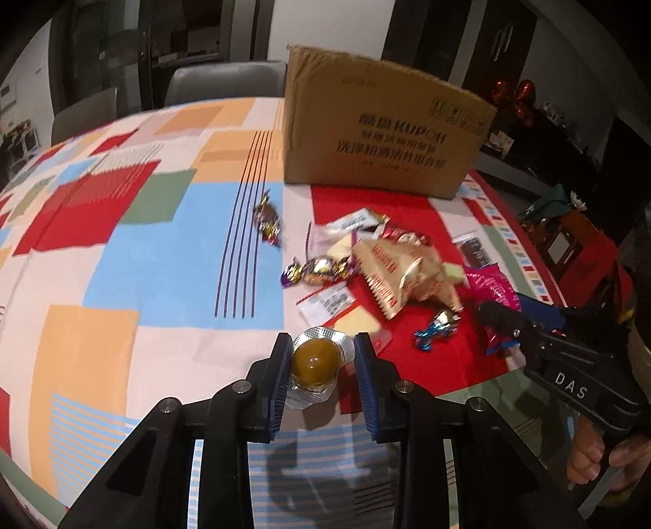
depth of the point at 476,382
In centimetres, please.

15.6

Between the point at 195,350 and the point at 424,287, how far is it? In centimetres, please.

16.2

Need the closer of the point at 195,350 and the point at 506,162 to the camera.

point at 195,350

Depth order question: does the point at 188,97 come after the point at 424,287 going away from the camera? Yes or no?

Yes.

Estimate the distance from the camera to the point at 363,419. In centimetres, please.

13.4

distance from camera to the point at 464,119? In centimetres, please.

20.1

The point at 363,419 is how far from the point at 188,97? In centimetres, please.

81.3

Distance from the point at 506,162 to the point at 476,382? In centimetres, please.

275.4

